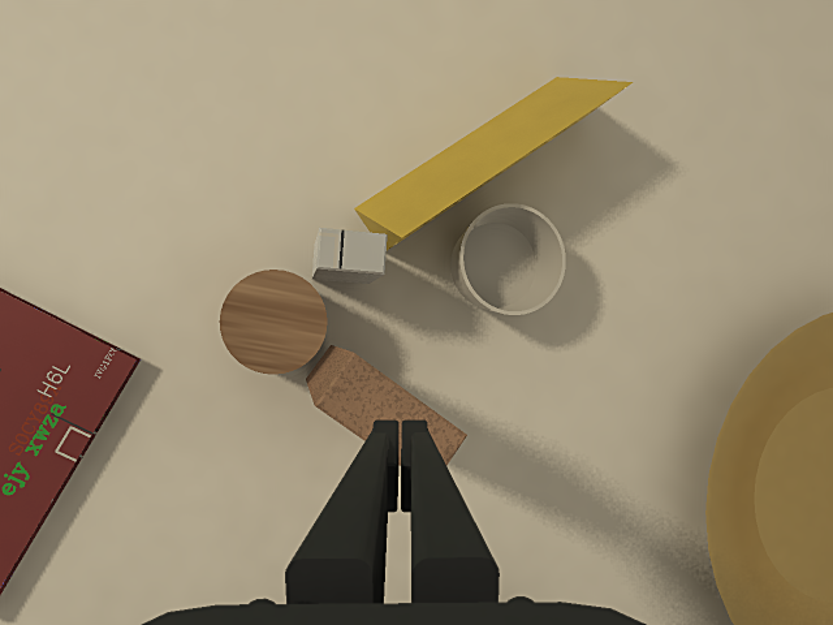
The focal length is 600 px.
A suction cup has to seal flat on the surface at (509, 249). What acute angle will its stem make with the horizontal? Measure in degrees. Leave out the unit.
90
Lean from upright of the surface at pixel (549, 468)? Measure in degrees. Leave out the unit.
90
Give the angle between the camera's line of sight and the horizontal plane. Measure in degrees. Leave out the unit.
78
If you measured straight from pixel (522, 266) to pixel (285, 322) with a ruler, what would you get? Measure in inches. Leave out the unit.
5
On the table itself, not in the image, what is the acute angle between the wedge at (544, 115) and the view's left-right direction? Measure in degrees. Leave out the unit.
35
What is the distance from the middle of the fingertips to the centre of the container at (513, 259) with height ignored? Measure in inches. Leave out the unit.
4
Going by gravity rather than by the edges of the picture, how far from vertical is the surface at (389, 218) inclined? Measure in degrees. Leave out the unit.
28
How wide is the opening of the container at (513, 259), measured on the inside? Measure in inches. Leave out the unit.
2
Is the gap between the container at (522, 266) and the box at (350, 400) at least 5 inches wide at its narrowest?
no
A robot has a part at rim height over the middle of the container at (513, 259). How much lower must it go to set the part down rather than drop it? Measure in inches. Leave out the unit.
1
